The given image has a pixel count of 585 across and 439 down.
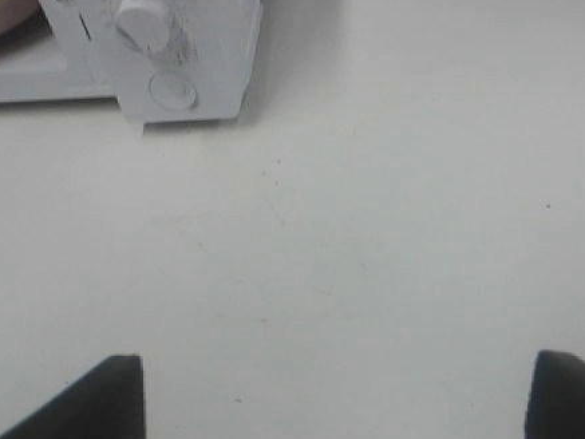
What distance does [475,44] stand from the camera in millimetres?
582

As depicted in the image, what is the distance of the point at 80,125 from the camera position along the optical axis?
58.4cm

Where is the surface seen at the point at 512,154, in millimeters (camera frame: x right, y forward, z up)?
(164, 491, 49)

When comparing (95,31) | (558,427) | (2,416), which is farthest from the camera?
(95,31)

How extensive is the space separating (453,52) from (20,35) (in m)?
0.374

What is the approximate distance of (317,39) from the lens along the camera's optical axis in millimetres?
619

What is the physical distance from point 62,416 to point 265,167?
1.406 ft

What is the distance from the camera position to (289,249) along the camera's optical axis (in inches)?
18.15

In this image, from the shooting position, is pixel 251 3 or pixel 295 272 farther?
pixel 251 3

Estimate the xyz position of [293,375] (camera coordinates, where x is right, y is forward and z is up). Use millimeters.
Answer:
(1, 398, -93)

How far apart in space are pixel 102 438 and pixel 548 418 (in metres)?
0.070

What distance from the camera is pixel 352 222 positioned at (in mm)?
468

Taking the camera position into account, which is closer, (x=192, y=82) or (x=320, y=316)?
(x=320, y=316)

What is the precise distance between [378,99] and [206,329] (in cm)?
24.4

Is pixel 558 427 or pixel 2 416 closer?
pixel 558 427

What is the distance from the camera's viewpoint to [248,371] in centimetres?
40.5

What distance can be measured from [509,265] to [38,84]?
0.400 m

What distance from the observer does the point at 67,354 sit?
43.2cm

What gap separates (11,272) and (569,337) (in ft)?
1.230

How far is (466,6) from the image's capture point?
62.2cm

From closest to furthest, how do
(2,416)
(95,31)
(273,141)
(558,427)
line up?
(558,427) → (2,416) → (95,31) → (273,141)

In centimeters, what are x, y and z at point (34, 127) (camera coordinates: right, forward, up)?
(-21.9, 59.0, 7.8)

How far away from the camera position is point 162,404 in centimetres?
39.9
